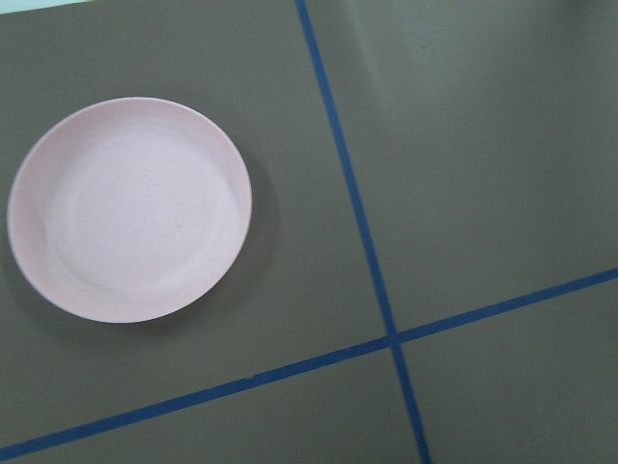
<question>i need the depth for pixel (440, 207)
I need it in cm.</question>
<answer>Roughly 46.0 cm.</answer>
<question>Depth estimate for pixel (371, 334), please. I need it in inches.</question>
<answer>Roughly 16.7 in.</answer>
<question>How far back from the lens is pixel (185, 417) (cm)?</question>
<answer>39.2 cm or so.</answer>
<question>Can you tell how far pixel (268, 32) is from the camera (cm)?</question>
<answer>Looks like 47.9 cm.</answer>
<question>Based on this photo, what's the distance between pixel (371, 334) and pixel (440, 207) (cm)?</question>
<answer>Roughly 14.9 cm in a straight line.</answer>
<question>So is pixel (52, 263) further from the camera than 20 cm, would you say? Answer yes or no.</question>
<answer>yes</answer>
